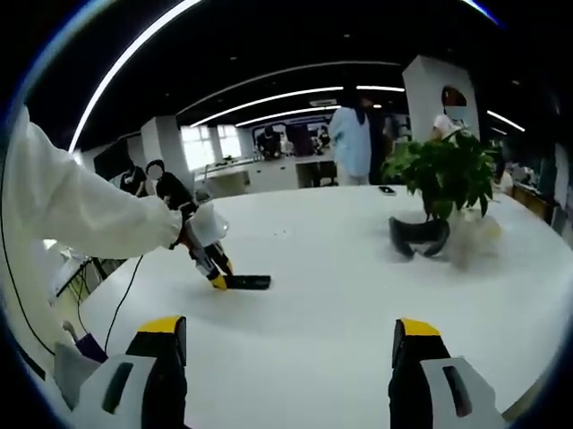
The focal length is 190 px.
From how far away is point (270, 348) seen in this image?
0.269 meters

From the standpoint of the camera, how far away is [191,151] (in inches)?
151.03

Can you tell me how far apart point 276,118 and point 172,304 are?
486.4 centimetres

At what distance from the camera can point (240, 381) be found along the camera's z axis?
0.213 m

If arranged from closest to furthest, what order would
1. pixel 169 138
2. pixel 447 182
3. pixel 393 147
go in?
pixel 447 182 < pixel 393 147 < pixel 169 138

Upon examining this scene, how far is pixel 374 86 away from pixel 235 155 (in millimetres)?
3824

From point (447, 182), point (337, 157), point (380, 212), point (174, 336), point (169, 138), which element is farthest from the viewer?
point (169, 138)

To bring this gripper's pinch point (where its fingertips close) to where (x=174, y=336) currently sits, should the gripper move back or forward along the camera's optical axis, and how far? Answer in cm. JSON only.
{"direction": "back", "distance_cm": 5.6}

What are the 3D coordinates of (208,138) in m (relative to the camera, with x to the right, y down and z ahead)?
(-2.074, -2.361, 4.188)

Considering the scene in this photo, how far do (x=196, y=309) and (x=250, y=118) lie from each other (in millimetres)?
5033

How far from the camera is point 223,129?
4.344 m

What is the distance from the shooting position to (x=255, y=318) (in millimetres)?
333

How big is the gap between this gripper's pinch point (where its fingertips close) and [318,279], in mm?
295

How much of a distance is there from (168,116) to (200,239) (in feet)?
14.452

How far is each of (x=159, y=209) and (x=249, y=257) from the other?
0.294m

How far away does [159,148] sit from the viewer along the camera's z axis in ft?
9.738

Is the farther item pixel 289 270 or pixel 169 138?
pixel 169 138

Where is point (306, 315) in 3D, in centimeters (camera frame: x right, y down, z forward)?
(3.4, 16.2, 32.4)

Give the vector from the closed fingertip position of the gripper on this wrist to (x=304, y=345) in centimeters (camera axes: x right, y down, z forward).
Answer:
(1.6, 13.5, 13.8)

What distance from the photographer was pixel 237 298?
0.386 m

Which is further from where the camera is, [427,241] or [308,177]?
[308,177]

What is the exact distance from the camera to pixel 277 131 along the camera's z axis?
3.313 meters

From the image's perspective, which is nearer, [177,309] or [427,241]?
[177,309]

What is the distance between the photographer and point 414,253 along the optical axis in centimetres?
41.2

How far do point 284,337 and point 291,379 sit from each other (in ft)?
0.272

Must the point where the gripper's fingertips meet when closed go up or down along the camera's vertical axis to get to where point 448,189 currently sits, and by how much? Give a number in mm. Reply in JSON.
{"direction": "up", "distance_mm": 148}

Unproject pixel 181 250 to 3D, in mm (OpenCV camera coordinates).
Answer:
(-408, 84, 639)
